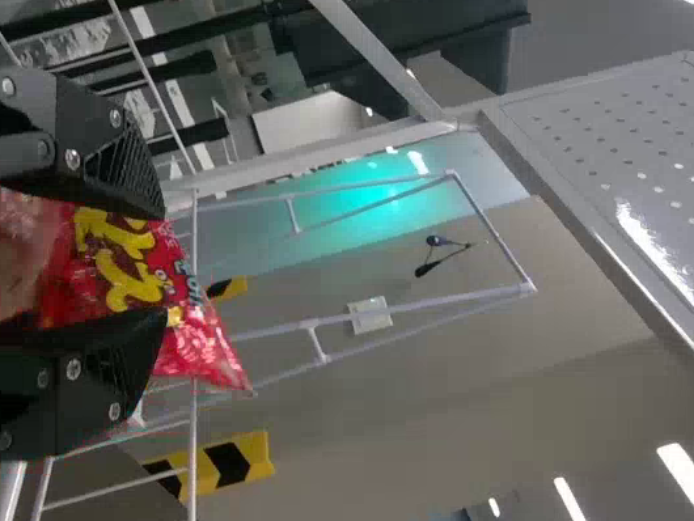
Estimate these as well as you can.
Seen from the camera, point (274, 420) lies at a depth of 1.42 m.
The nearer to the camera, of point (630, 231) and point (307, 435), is point (630, 231).
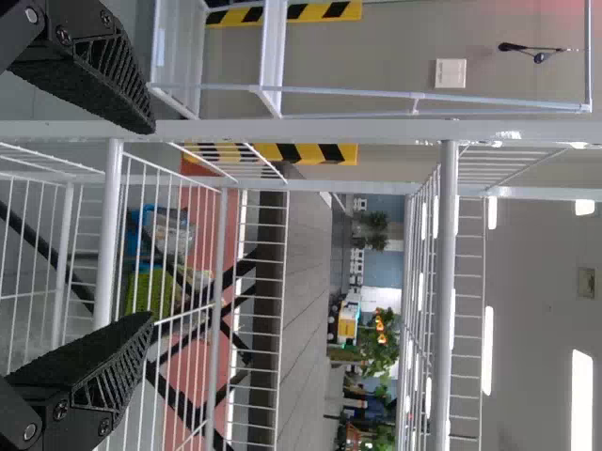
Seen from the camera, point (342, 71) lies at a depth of 1.60 m.
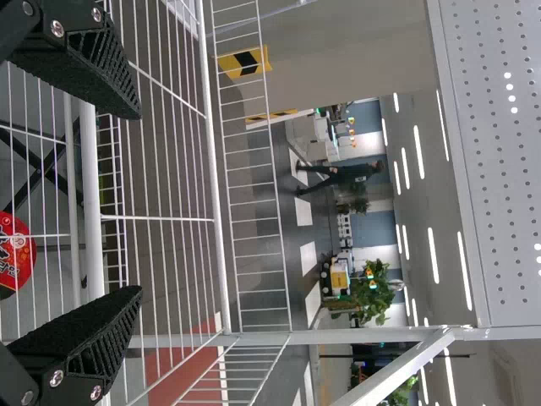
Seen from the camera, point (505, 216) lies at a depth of 0.42 m.
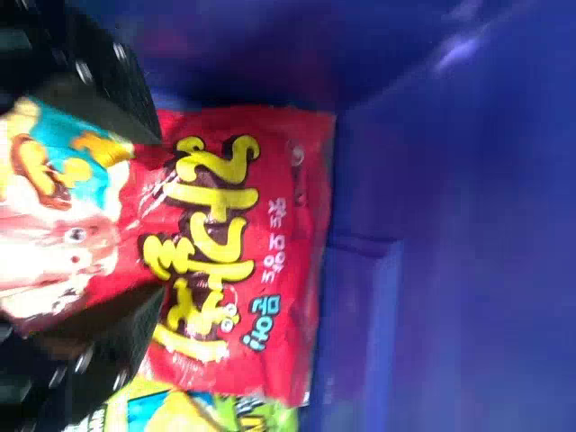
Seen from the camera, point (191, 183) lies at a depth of 0.17 m.
